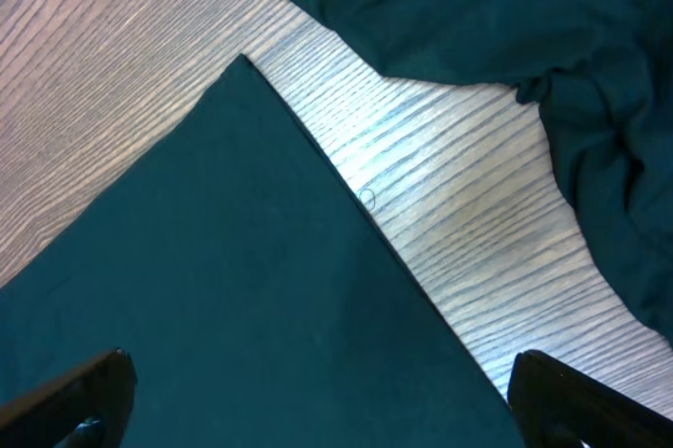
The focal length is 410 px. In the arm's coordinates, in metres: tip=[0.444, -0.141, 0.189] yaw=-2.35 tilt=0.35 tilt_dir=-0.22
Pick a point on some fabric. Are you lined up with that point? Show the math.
Fabric: at (615, 61)
Where the gripper would land: (375, 237)
Error right in the image ≈ 0.129 m
Error up in the image ≈ 0.107 m
Image right, in the arm's axes = (cos(yaw), sin(yaw)) = (cos(-2.35), sin(-2.35)) = (-0.703, -0.711)
Image up, in the arm's axes = (-sin(yaw), cos(yaw)) = (0.711, -0.703)
Move = error right × image right + error up × image up = 0.129 × (-0.703, -0.711) + 0.107 × (0.711, -0.703) = (-0.015, -0.167) m
New position = tip + move = (0.444, -0.141) + (-0.015, -0.167) = (0.429, -0.308) m
Length of the move = √((-0.015)² + (-0.167)²) = 0.168 m
Lined up (within 0.02 m)? 0.168 ≥ 0.02, so no
